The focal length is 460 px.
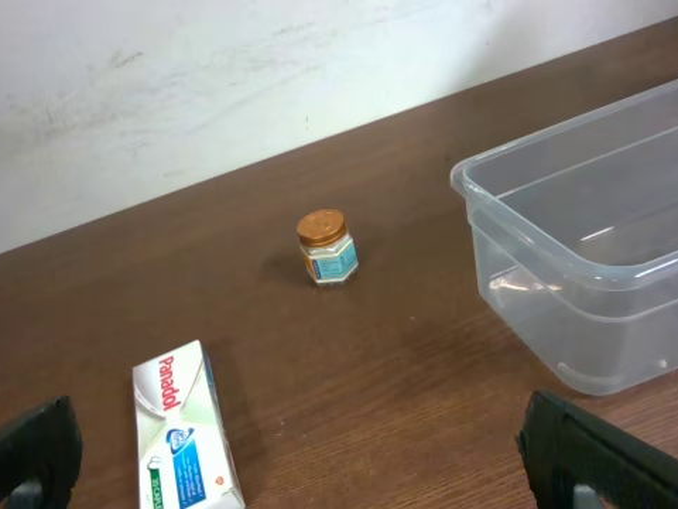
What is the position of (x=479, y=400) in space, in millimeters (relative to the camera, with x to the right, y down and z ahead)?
(81, 85, 272)

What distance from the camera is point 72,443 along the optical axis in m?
0.09

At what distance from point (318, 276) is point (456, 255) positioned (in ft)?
0.37

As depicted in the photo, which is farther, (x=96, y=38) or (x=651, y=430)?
(x=96, y=38)

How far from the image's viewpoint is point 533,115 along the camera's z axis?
54.6 cm

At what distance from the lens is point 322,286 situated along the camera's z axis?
1.256 feet

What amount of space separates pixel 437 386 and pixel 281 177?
353 millimetres

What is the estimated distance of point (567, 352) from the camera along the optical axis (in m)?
0.26

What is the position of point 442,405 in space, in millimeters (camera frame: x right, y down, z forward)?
(61, 89, 275)

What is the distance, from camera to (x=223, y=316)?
1.244ft

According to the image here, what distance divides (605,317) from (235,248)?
1.080 ft

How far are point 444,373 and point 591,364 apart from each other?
0.08 metres

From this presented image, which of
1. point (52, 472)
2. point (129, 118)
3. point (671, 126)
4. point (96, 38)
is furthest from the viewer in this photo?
point (129, 118)

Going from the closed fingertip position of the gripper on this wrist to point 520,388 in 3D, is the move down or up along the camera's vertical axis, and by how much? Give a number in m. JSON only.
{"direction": "down", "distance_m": 0.044}

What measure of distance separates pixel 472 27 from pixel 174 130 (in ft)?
1.35

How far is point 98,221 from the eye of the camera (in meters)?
0.58

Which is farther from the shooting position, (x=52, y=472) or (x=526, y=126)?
(x=526, y=126)

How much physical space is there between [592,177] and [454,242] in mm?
111

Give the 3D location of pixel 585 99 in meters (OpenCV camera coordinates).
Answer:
(0.284, -0.179, 0.550)

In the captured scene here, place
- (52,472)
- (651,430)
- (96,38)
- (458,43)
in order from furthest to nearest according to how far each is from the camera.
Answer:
(458,43), (96,38), (651,430), (52,472)

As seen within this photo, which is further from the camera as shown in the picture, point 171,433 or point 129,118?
point 129,118

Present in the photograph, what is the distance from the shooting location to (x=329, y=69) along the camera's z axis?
0.59m

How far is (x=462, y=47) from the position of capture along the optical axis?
0.63 m

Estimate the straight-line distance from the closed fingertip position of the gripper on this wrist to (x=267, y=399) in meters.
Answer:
0.22

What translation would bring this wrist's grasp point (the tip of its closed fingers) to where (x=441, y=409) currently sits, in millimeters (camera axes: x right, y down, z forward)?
(67, 57, 178)

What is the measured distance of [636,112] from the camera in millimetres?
310

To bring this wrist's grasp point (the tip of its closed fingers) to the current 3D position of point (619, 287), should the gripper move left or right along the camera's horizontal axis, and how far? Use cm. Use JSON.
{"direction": "right", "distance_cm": 13.1}
